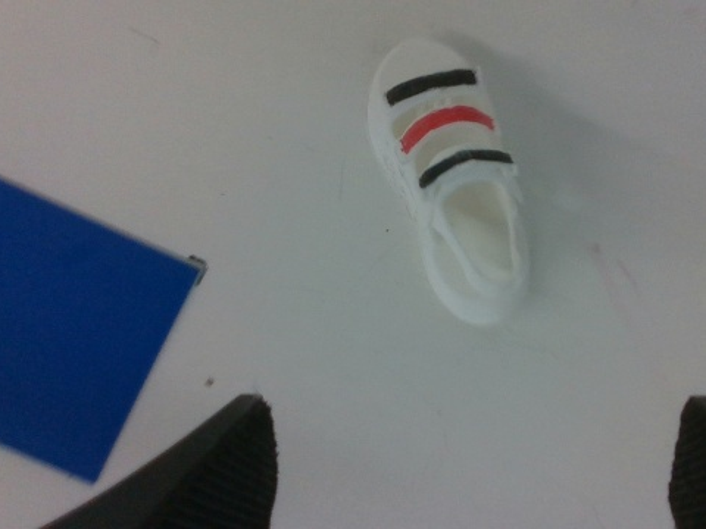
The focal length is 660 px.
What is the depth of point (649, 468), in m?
0.313
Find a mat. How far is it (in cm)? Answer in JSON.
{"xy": [59, 338], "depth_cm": 29.6}
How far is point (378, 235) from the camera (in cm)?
31.6
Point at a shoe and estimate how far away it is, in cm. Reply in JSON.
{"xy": [453, 175], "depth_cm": 28.0}
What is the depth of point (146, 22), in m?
0.321
